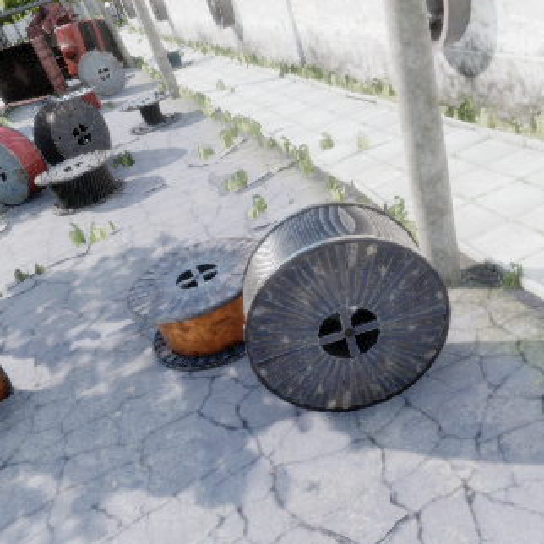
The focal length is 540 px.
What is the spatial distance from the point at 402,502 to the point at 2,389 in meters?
5.71

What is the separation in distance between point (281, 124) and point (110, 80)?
17.0 m

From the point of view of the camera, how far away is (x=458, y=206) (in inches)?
358

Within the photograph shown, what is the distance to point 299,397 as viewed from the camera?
5646mm

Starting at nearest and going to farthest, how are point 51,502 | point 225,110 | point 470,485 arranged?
point 470,485, point 51,502, point 225,110

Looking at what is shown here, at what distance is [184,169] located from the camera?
1553cm

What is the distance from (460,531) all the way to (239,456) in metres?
2.50

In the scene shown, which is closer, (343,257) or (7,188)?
(343,257)

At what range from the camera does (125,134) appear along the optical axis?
21.5m

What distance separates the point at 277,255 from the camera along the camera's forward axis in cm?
516

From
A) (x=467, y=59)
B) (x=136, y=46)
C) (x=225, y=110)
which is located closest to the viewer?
(x=467, y=59)

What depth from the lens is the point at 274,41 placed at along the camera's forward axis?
77.4 ft

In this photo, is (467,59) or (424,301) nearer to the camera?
(424,301)

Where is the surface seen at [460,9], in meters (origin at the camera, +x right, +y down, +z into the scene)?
(3.88, -5.24, 11.38)

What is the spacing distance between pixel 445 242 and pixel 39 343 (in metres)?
6.82

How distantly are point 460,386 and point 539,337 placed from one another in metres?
1.16

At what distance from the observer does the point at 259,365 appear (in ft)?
17.8

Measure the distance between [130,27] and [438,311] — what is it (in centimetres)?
6904

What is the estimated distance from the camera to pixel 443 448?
16.4 ft

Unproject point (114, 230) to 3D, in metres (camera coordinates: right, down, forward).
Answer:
(-3.52, -0.85, 12.96)

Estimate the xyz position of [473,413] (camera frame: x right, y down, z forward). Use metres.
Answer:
(2.09, 1.46, 5.26)

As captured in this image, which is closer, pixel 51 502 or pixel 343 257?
pixel 343 257

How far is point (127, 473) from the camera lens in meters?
6.11
